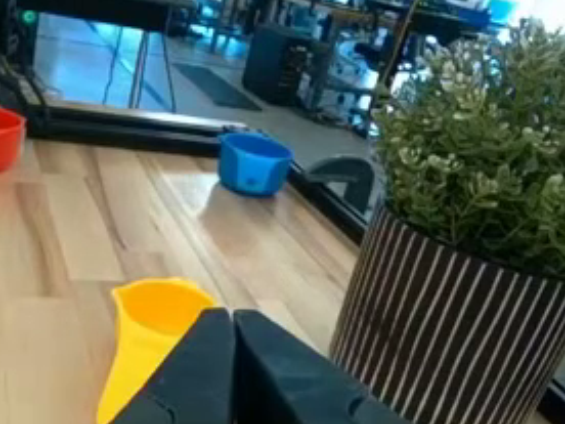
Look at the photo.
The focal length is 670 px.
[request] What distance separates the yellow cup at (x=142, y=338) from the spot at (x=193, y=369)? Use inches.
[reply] 11.4
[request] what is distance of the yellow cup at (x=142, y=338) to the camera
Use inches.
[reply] 14.0
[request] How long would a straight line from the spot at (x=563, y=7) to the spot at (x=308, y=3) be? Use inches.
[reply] 74.7
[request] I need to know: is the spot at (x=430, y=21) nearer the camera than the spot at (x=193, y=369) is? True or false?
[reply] False
